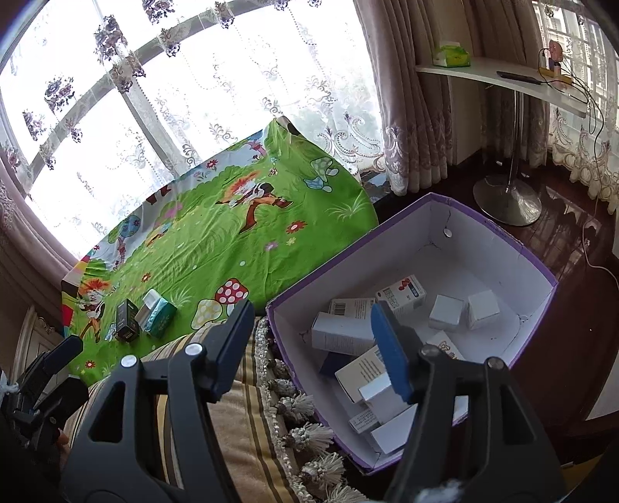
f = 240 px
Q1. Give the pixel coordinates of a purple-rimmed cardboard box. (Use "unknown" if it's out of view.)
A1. [457, 209]

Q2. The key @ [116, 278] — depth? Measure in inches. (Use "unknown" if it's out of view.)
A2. unknown

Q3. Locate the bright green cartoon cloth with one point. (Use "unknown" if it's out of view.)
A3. [217, 248]

